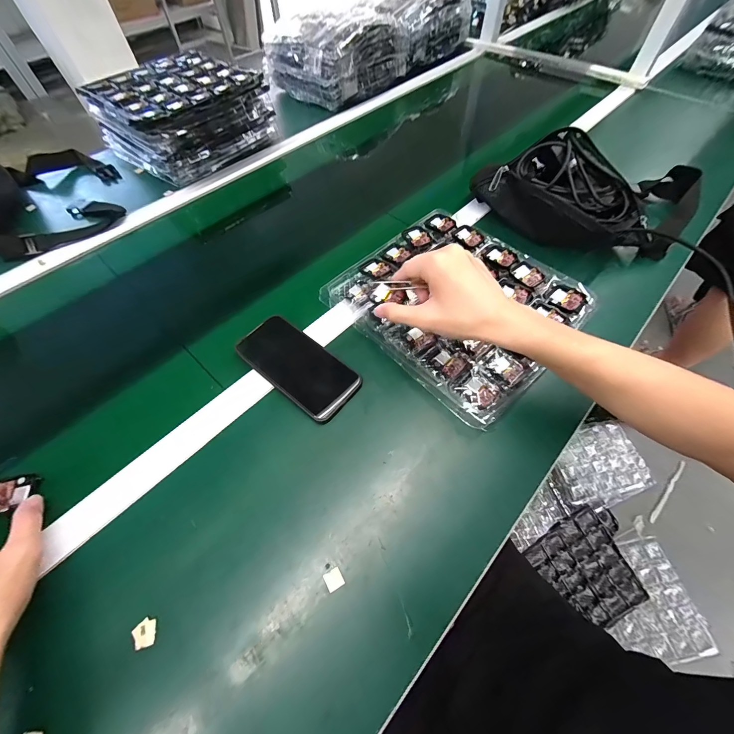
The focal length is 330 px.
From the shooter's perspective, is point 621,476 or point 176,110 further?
point 621,476

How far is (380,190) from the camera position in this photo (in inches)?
51.63

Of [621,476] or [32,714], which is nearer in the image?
[32,714]

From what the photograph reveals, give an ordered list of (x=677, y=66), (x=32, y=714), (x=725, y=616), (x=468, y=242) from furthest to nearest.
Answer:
1. (x=677, y=66)
2. (x=725, y=616)
3. (x=468, y=242)
4. (x=32, y=714)

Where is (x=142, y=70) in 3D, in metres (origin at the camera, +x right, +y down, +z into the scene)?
(-0.476, -0.628, 0.695)

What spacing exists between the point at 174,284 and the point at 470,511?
4.313 feet

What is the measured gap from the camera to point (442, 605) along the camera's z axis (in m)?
0.29

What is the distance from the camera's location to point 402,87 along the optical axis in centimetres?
92.9

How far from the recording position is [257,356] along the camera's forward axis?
0.41 meters

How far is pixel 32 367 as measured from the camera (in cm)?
92.3

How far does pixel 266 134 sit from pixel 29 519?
2.573 ft

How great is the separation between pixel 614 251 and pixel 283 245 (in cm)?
131.5

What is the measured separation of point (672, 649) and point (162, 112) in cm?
159.7

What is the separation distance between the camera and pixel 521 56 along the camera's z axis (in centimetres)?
97.2

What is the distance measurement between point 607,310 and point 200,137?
2.589 feet

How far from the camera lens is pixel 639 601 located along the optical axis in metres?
0.82

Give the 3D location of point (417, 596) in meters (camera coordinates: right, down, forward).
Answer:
(0.046, 0.209, 0.299)

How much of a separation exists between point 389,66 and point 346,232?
25.89 inches

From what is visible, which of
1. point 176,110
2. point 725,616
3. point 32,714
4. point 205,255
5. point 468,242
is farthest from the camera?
point 205,255

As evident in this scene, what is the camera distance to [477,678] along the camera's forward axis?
0.40 meters

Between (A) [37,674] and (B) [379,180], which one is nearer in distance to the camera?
(A) [37,674]

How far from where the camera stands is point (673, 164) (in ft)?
2.94

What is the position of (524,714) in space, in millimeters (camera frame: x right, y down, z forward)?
(183, 404, 381)
